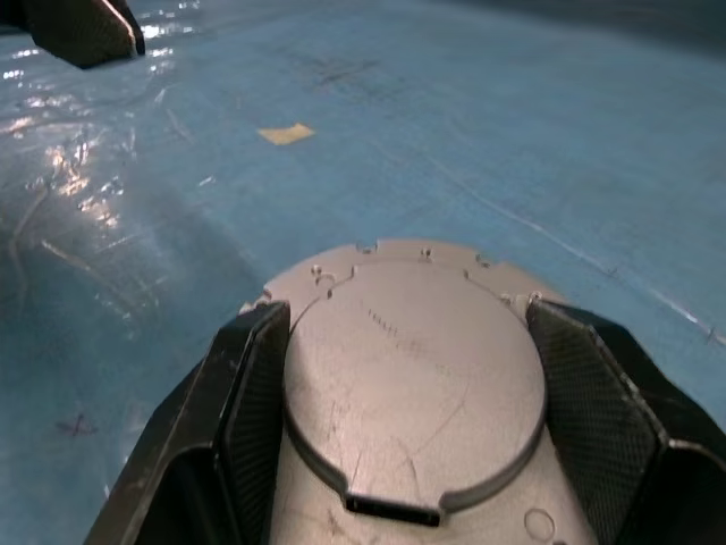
camera to point (53,115) distance pls
I need it in millimeters. Tell me briefly. The depth is 315 millimetres.
Tell me the distance between point (373,416) and point (53,115). I need it in millimeters. Tell me briefly. Roughly 349 millimetres in a straight line.
So how far away from us is point (373,416) in this picture, in millimeters? Tell me briefly. Around 82 millimetres.
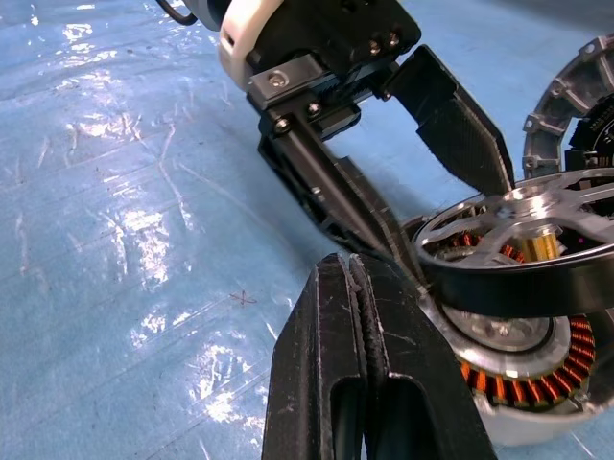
camera to point (465,225) distance pls
I need it in millimeters. Tell me briefly. The depth is 134 millimetres.
Tell me the distance between point (465,225) and point (361,259). I need it in millimeters. Tell me briefly. Roughly 64 millimetres in a straight line.
So how far away from us is point (424,237) in this picture, in millimeters? Tell me briefly. Around 138 millimetres.
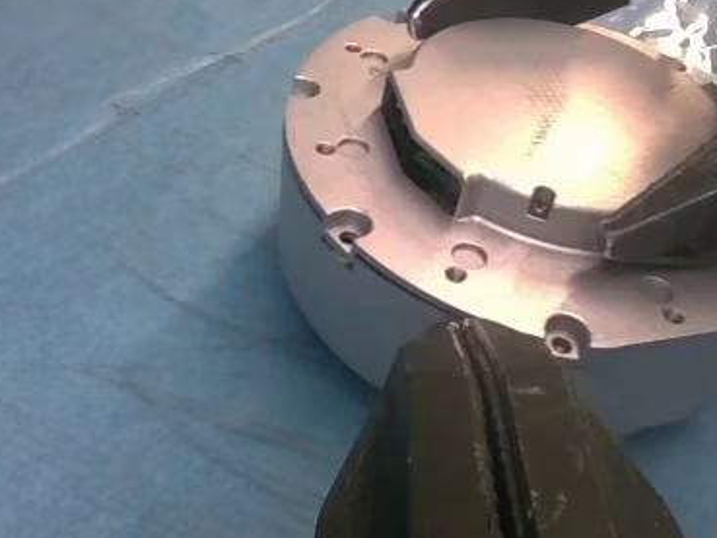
camera to point (144,45) distance pls
I need it in millimeters. Tell me briefly. The depth is 210 millimetres.
Tell me the distance between point (92,136) and point (144,45). I need it in millimeters. Tell me briefly. Roughly 46 millimetres in a straight line.
So how far away from us is point (37,156) in this picture, in millimeters? Tell me briefly. Around 169 millimetres.
